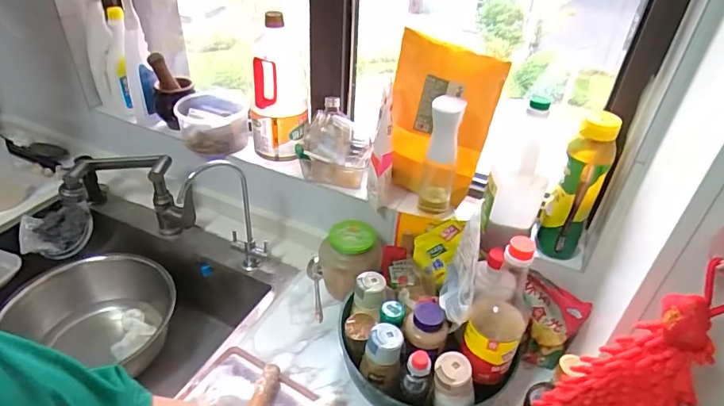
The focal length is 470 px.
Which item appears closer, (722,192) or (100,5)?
(722,192)

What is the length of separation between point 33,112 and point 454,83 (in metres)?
1.15

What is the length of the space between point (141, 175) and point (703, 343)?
110.0 centimetres

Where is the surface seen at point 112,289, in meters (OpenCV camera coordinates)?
(-0.564, 0.194, 1.053)

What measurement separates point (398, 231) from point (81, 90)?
0.87m

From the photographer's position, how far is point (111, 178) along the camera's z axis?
1.13 metres

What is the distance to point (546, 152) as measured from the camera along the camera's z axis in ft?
2.27

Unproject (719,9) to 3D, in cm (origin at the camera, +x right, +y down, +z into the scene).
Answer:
(38.2, -20.6, 49.8)

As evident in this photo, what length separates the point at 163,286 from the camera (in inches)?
41.49

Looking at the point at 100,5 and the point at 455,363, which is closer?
the point at 455,363

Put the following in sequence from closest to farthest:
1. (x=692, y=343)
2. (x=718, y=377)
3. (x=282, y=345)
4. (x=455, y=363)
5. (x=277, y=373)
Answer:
(x=692, y=343) → (x=718, y=377) → (x=455, y=363) → (x=277, y=373) → (x=282, y=345)

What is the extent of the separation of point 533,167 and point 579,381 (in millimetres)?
305

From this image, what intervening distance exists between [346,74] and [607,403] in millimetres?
641

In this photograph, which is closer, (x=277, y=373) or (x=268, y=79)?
(x=277, y=373)

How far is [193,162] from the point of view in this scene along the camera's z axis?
101.3 cm

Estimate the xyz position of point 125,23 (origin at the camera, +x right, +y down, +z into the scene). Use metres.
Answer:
(-0.502, -0.382, 0.990)

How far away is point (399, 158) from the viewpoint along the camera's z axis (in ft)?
2.73

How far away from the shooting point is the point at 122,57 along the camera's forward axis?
3.322ft

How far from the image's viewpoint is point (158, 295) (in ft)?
3.48

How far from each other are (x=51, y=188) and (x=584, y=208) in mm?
1141

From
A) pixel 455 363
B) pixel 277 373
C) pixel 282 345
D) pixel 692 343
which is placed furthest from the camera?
pixel 282 345

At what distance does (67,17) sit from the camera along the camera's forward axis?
3.287 feet

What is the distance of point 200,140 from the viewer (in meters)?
0.94
